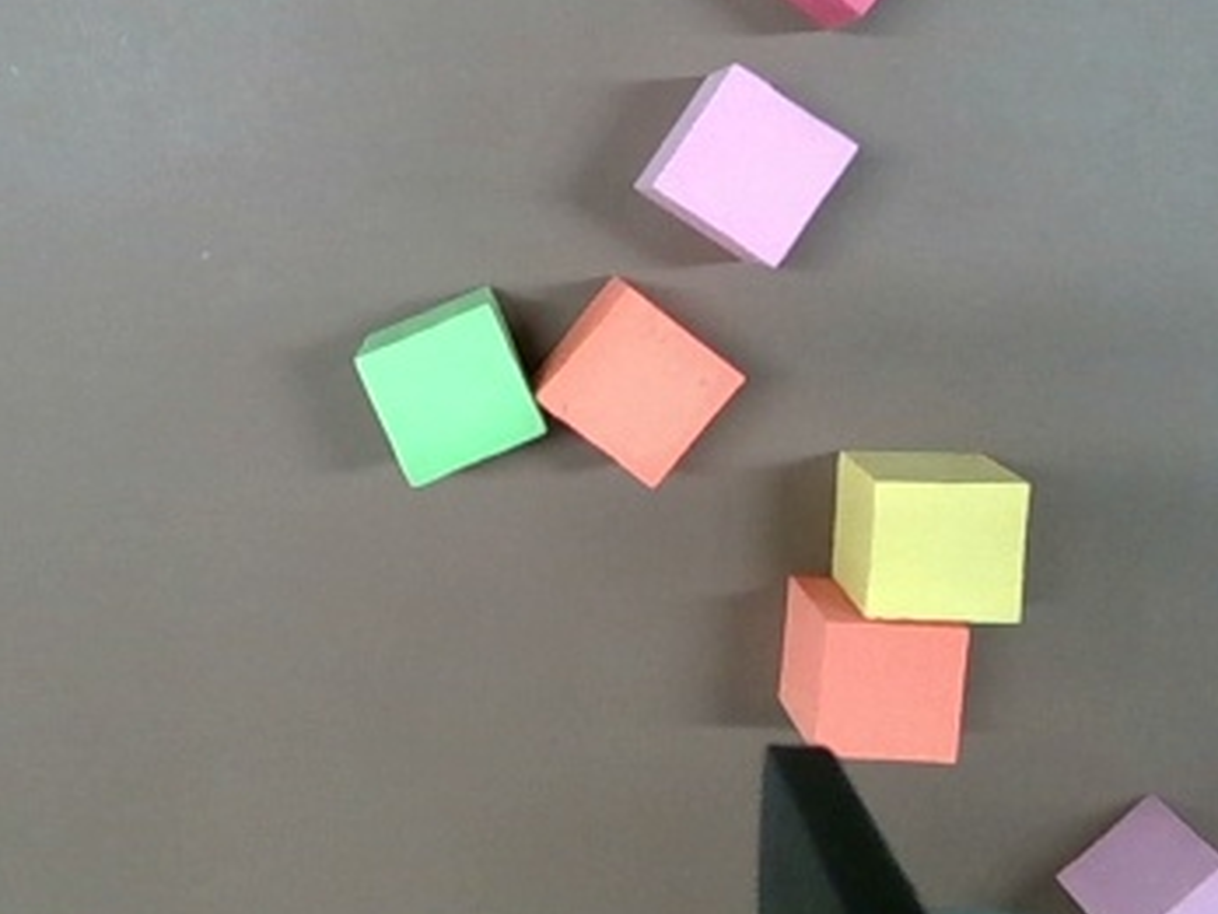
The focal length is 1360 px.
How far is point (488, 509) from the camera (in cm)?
62.0
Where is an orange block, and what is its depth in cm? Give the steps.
Location: (628, 376)
Endpoints: (571, 333), (697, 433)
Size in pixels = √((697 − 571)² + (433 − 333)²) = 161 px
Actual size ≈ 6.6 cm
Distance = focal length × actual size / size in pixels = 1360 × 6.6 / 161 = 55.8 cm
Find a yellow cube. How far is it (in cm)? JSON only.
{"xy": [932, 523], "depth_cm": 55.3}
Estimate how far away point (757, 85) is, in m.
0.538
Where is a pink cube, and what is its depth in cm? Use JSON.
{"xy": [1163, 898], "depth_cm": 57.2}
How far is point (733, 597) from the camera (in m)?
0.622
